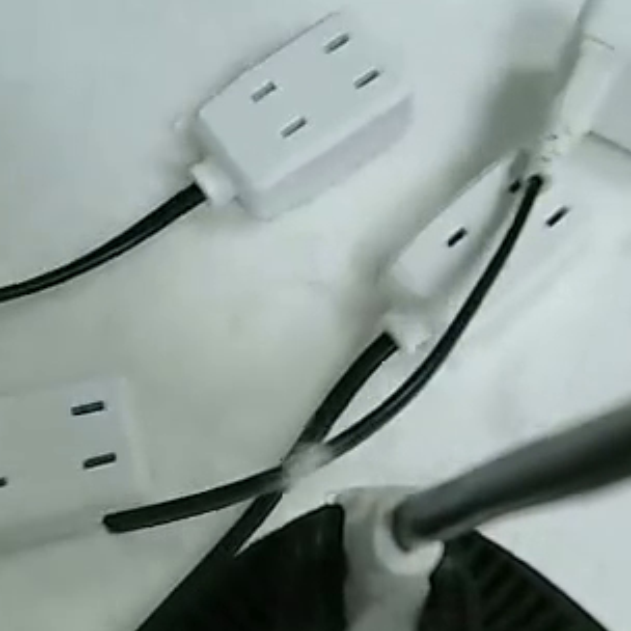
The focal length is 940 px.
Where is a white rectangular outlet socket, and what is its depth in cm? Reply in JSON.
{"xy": [430, 277], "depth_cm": 22.0}
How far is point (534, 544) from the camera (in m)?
0.221
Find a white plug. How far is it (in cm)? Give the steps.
Location: (306, 117)
Endpoints: (201, 188), (391, 61)
Apparent size = √((391 − 201)² + (188 − 61)²) = 229 px
Actual size ≈ 5.7 cm
Depth = focal length × actual size ÷ apparent size = 940 × 5.7 ÷ 229 = 23.4 cm
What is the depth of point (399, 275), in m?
0.220
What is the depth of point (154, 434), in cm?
22.1
